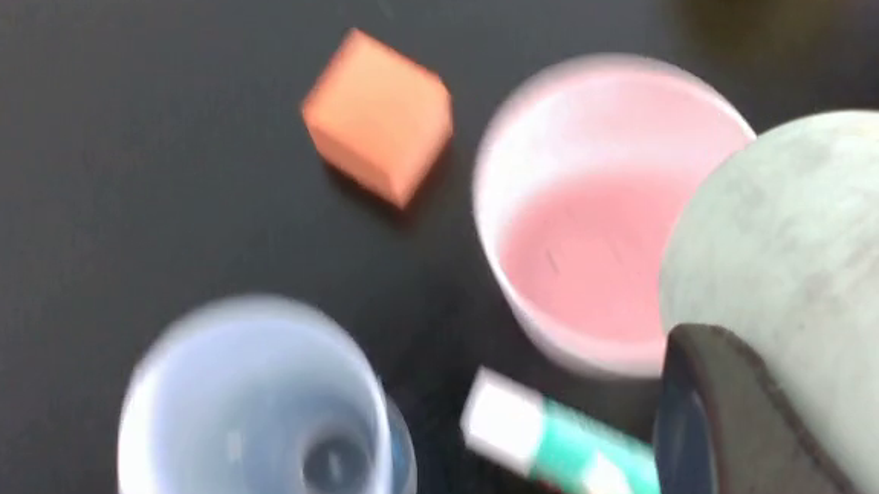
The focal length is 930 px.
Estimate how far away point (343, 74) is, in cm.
31.7
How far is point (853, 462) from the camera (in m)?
0.088
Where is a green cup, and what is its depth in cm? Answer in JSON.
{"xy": [797, 225], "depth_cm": 10.9}
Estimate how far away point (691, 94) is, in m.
0.280
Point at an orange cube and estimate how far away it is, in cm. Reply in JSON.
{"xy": [376, 113], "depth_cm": 31.1}
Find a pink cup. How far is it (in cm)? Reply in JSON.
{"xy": [589, 225], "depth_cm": 32.3}
